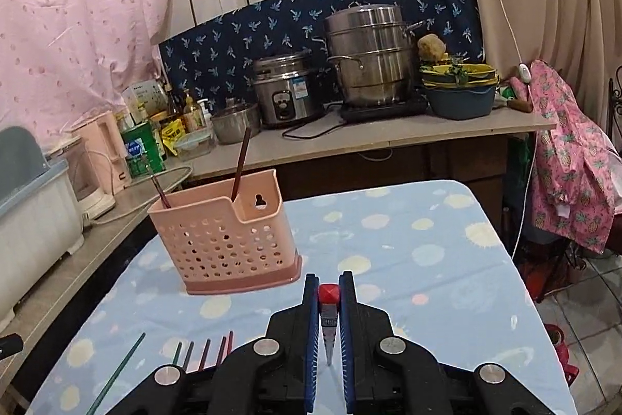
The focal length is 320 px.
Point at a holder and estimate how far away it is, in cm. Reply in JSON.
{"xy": [225, 246], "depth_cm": 40.7}
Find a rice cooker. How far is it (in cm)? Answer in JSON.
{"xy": [282, 96], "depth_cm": 106.0}
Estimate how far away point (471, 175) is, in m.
0.935
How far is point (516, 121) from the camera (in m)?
0.787
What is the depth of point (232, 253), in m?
0.414
